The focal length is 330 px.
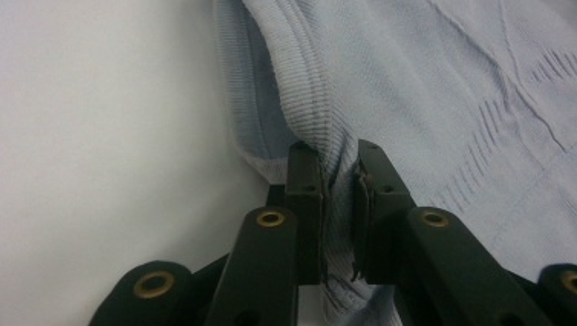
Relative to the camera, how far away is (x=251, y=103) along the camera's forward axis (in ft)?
0.464

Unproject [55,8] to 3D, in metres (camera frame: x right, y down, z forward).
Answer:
(-0.119, -0.079, 0.172)

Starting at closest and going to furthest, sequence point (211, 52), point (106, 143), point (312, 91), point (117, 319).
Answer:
point (117, 319)
point (312, 91)
point (106, 143)
point (211, 52)

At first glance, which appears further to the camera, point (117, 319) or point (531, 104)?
point (531, 104)

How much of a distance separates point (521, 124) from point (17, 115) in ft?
0.839

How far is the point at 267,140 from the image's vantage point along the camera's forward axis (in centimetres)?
13.9

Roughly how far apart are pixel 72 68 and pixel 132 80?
0.088ft

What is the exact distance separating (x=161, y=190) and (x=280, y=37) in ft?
0.258

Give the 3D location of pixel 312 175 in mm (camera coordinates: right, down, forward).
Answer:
(7, 3, 88)

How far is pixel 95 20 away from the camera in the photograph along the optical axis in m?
0.173

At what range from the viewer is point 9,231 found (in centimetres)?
12.1

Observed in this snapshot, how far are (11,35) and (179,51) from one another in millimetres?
75

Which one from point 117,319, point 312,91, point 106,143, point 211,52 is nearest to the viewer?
point 117,319

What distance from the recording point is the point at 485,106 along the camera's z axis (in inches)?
7.35

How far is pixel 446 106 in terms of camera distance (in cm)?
17.8

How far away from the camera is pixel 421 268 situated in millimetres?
62

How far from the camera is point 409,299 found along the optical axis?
7.0 cm

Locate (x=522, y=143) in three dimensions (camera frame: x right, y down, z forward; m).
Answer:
(0.137, -0.012, 0.187)

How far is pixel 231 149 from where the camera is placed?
5.88 inches

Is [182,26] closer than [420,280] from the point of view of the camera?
No

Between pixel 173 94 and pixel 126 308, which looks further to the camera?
pixel 173 94

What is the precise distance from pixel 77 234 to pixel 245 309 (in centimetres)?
10.3

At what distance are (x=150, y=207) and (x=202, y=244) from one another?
0.084 feet
